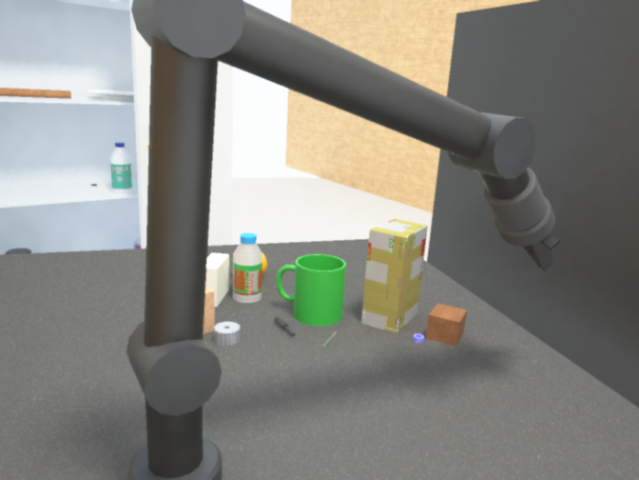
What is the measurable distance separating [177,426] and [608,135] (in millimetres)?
826

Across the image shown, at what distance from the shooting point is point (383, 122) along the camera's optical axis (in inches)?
20.36

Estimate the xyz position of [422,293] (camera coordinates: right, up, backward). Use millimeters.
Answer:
(212, -110, -1073)

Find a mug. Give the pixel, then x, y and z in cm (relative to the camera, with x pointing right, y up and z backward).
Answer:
(316,289), at (-0.5, -8.2, -89.2)

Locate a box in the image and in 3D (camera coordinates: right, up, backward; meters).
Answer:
(218, 275), at (-0.180, -0.064, -0.957)

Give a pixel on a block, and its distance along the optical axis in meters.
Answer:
[446, 324], 0.861 meters

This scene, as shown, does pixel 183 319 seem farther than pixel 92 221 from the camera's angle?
No

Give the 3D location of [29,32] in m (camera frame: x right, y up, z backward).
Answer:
(-0.917, 0.655, -1.734)

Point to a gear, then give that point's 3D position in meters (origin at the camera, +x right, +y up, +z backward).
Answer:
(226, 333), at (-0.142, -0.145, -0.827)

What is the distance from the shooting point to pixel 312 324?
0.911m

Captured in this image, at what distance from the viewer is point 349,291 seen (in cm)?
106.3

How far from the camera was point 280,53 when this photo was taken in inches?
17.30

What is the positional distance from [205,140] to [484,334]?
0.654m

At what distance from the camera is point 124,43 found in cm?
189.9

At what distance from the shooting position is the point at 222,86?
183.6 cm

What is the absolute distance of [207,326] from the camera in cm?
86.5

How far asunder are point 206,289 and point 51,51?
4.411 feet

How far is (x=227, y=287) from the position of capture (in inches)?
40.58

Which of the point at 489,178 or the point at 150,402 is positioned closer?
the point at 150,402

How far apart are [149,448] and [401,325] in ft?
1.659
